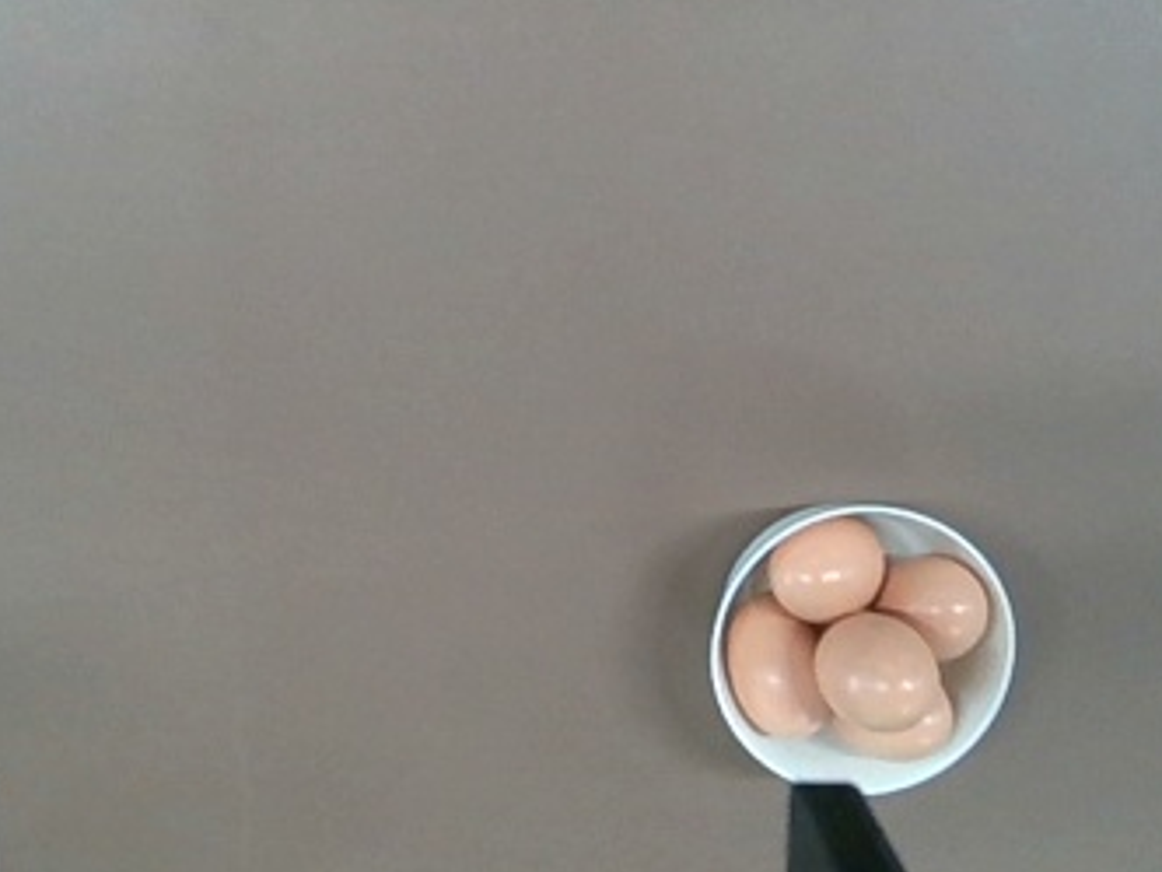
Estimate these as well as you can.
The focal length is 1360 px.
- Would the top egg located at (827, 565) go between two walls 2 cm apart? Return a boolean.
- false
- Work out how far the top egg located at (827, 565) is from the camera's viewpoint. I need it in centimetres. No need to be exact.
- 52 cm
